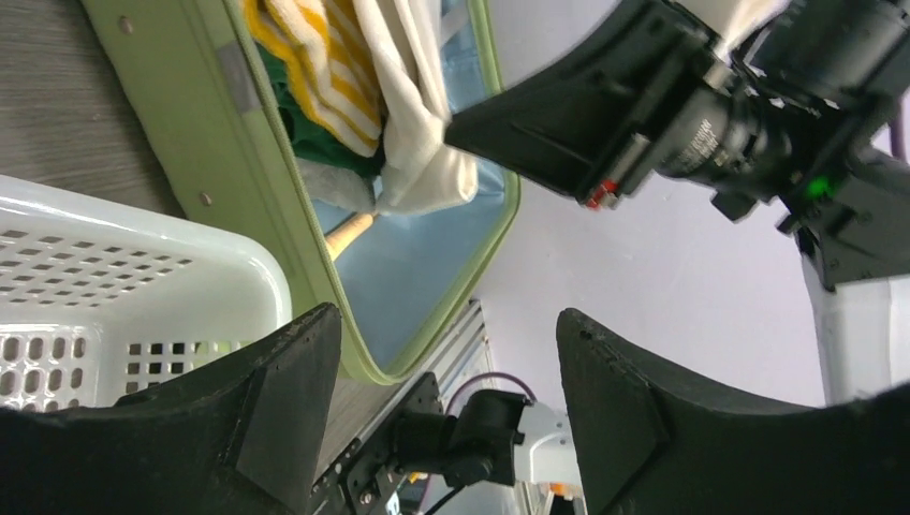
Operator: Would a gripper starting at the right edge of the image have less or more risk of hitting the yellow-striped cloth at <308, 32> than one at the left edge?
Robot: less
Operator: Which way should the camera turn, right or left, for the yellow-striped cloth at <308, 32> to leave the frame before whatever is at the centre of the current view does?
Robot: right
